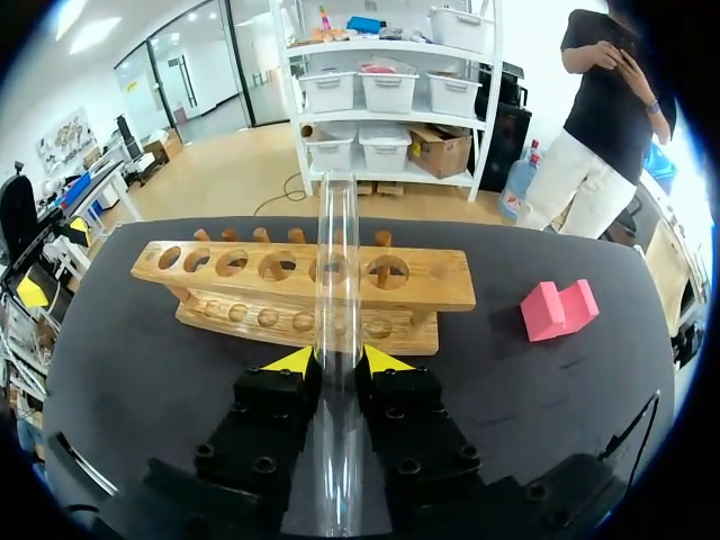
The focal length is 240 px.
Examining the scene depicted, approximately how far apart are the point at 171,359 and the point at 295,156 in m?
2.162

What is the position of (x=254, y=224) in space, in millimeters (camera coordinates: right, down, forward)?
(-114, -47, 282)

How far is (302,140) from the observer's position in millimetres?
1253

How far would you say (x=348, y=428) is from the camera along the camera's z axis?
83 millimetres

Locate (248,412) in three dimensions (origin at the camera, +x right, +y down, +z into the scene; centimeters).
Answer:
(-3.2, 5.0, 6.2)

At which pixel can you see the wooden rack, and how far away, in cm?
[433,294], 10.8 cm

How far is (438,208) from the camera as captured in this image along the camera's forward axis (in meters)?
1.419

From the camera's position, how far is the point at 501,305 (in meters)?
0.188

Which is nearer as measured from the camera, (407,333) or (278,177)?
(407,333)

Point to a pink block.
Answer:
[560,309]

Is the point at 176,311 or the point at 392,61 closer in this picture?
the point at 176,311

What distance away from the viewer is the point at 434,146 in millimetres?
1216

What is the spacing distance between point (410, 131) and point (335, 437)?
1552 millimetres

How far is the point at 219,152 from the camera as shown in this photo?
7.904 ft

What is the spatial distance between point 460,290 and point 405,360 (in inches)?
3.43

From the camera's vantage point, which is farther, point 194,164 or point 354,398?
point 194,164

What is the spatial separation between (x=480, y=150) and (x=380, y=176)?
26.37 inches

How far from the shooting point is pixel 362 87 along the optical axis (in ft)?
3.416

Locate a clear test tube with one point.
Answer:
(335, 225)

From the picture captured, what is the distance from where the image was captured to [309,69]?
4.073 feet
